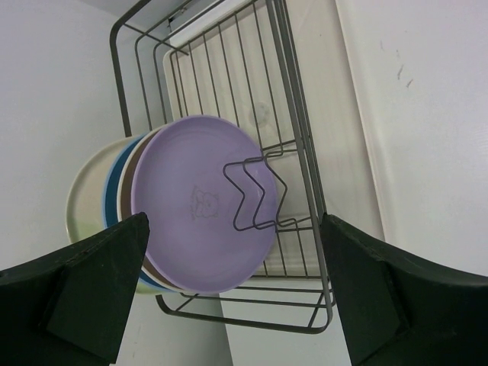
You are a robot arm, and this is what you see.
Query: Please estimate how far the dish rack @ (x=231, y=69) lies ahead of the gripper tips along its pointing axis. In cm, please.
Result: 32.2
Query: Determine the left-right offset of the dish rack from the fingertips. In cm, please.
Result: left: 1.3
Query: how far till the fingertips are even with the lavender plate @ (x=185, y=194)
In cm, please.
Result: 11.7
Query: How much do the fingers need to go left or right to get in line with the lavender plate, in cm?
Result: left: 5.8
